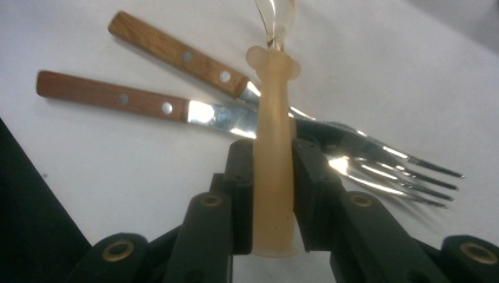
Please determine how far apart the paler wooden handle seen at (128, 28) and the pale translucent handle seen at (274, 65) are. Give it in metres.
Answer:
~0.110 meters
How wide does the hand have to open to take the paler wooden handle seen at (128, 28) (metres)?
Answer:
~0.013 meters
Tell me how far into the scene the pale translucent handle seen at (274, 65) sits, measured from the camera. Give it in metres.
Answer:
~0.091 meters
